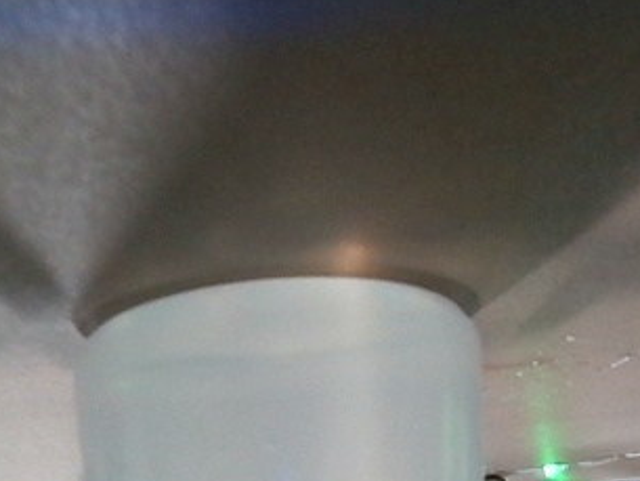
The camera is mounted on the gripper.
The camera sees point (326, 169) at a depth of 3.5in.
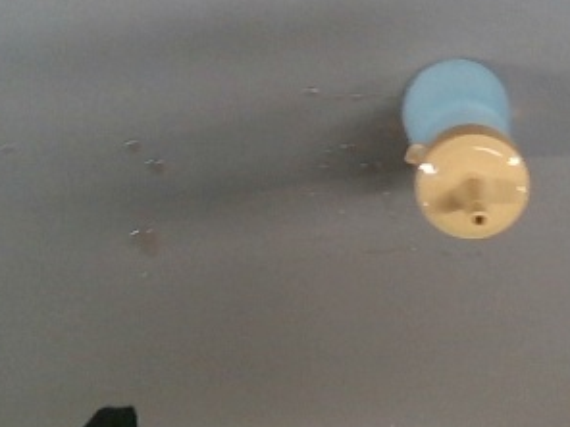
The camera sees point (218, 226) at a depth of 21.5in.
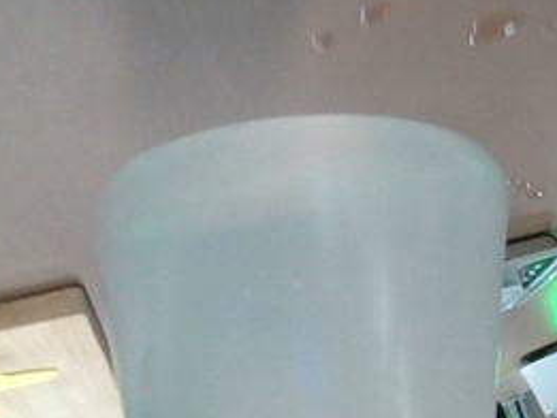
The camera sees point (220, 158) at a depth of 4.7in.
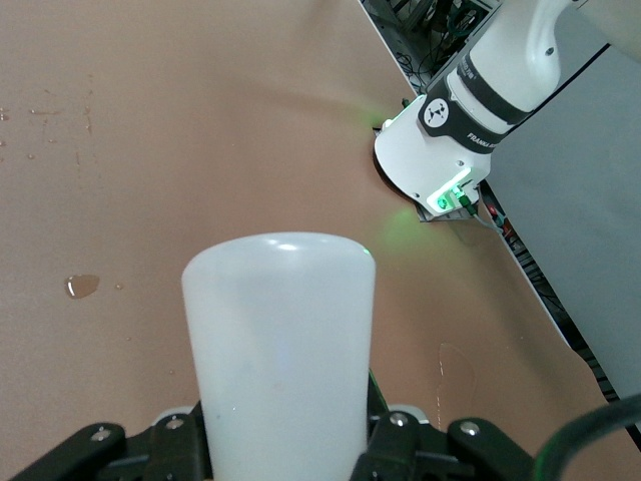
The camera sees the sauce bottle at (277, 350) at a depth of 4.5in.
